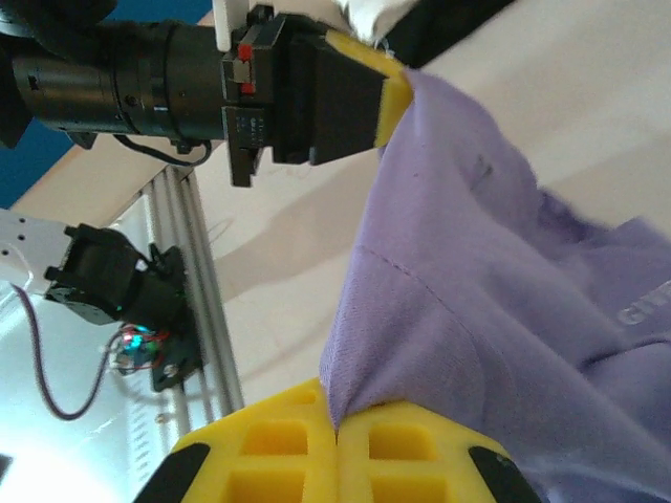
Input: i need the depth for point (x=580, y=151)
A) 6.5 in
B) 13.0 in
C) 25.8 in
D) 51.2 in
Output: B)
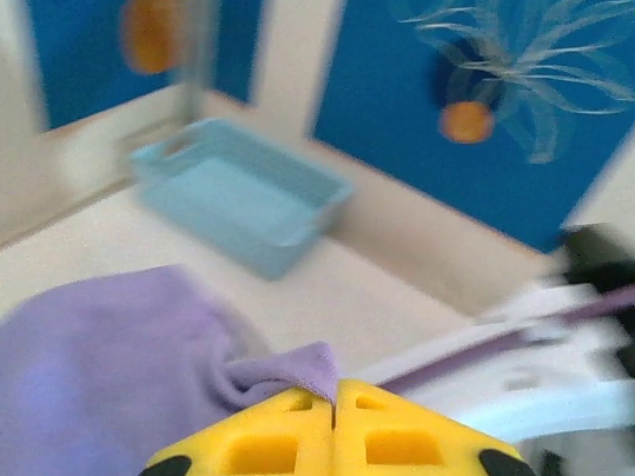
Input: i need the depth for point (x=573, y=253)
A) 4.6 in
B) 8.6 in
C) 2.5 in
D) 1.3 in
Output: B)
